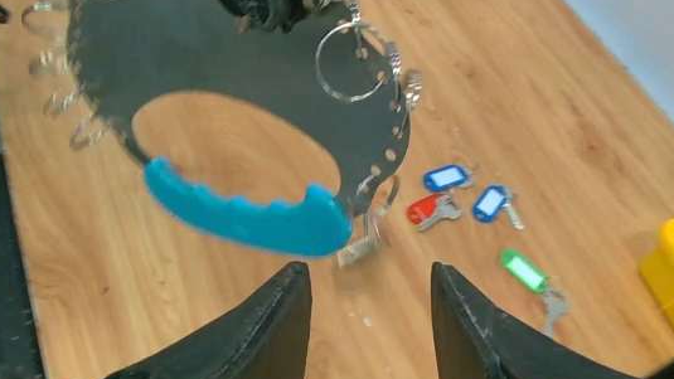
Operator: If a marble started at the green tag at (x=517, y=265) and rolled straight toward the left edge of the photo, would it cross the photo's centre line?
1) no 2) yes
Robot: 2
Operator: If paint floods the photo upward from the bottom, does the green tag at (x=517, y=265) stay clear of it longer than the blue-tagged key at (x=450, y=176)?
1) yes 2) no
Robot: 2
